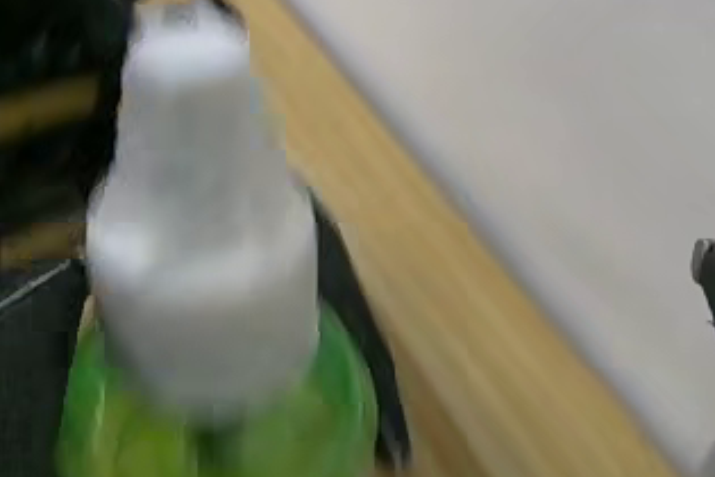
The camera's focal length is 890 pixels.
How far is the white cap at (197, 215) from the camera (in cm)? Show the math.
Real size ≈ 2.4 cm
Opposite edges: (87, 238), (305, 194)
Size in pixels = √((305 - 87)² + (238 - 194)²) = 222 px
Depth = focal length · real size / size in pixels = 890 · 2.4 / 222 = 9.6 cm
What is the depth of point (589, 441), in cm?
30.2
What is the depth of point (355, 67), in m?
0.46
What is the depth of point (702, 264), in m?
0.10
